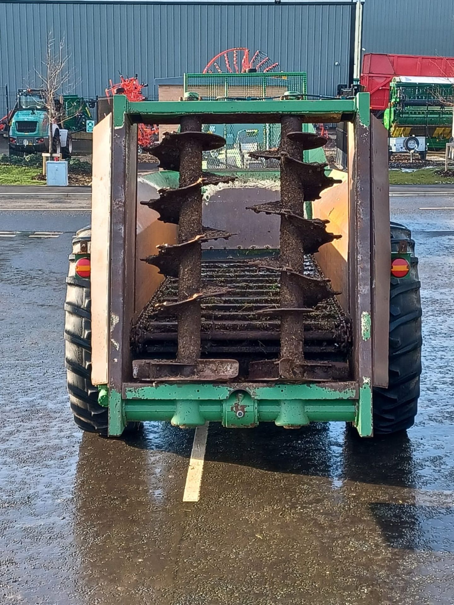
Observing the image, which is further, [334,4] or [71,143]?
[334,4]

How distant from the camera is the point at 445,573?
368 centimetres

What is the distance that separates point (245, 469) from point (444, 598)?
63.9 inches

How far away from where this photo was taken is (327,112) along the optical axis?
13.2ft

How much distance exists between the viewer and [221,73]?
8445 mm

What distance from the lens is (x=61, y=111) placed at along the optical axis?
27.7m

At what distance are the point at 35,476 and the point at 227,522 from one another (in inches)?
51.7

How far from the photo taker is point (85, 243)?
185 inches

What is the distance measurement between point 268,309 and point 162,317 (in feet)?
3.34

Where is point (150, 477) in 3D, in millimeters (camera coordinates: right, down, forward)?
(-464, 1063, 4738)

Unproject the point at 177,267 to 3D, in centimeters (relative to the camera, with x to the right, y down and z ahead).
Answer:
(-28, -19, 433)

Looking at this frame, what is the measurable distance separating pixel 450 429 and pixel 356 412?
5.34 feet

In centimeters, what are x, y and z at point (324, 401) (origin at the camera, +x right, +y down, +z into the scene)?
(51, 52, 410)

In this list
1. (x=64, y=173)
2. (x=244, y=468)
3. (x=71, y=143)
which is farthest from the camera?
(x=71, y=143)

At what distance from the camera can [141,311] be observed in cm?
484

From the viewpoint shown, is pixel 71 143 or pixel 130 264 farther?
pixel 71 143

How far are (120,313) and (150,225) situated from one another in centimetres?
155

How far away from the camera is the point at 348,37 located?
3850 cm

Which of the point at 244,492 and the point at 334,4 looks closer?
the point at 244,492

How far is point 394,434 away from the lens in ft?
16.9

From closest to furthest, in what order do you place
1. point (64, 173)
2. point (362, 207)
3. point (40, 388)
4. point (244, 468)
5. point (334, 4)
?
point (362, 207) < point (244, 468) < point (40, 388) < point (64, 173) < point (334, 4)

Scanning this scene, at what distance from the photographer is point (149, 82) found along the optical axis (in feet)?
123

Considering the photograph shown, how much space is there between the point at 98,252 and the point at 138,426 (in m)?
1.66
